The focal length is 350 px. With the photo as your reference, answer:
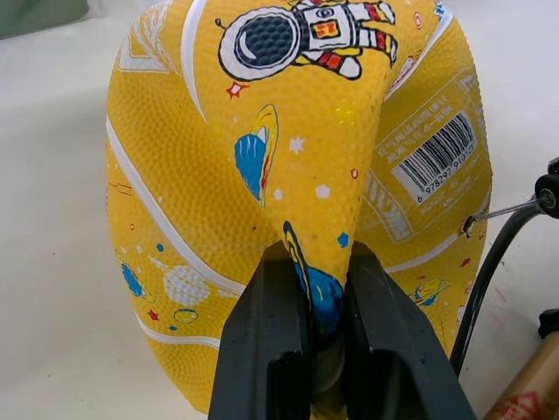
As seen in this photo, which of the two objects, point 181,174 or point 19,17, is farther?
point 19,17

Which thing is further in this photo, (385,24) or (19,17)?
(19,17)

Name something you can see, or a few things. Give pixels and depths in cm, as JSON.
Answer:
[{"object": "ball", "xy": [287, 157], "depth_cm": 6.7}]

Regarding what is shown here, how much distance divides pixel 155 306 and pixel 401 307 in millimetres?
87

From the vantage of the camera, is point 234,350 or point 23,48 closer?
point 234,350

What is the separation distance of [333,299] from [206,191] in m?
0.054

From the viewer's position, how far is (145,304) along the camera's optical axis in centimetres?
12.1

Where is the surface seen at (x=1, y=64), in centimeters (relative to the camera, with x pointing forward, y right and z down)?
(24.8, -20.2, -10.6)

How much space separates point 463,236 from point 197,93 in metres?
0.101

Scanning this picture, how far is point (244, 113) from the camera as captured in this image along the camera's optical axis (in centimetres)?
7.6

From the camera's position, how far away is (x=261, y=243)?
0.101m

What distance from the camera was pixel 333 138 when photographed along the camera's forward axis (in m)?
0.064

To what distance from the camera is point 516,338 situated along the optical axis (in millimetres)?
222

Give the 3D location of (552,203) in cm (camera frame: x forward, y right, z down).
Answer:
(13.1, 10.4, -0.3)

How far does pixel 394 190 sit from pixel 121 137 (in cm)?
8.9

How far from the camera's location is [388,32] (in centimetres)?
7.6

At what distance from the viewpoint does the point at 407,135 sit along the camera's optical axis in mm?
106

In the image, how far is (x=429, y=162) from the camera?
0.360 feet
